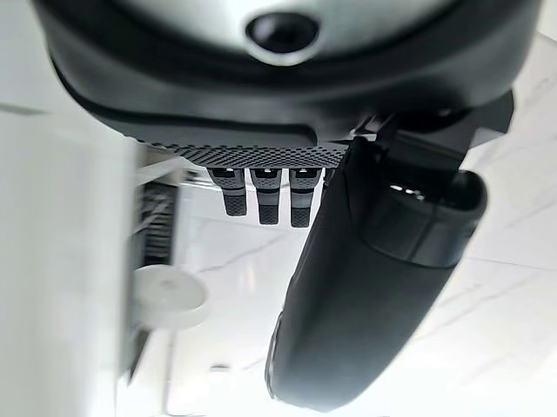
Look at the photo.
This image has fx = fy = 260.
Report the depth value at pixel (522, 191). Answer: 94.5 cm
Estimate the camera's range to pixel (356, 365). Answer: 8.3 cm
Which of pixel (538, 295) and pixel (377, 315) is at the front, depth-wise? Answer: pixel (377, 315)
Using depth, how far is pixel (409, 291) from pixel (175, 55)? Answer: 7.5 cm
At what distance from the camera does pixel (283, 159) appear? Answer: 10.0 cm
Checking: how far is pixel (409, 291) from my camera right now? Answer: 6.9 cm
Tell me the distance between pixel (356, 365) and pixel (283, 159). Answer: 7.4 cm
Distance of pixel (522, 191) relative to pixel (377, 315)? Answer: 119.5 cm
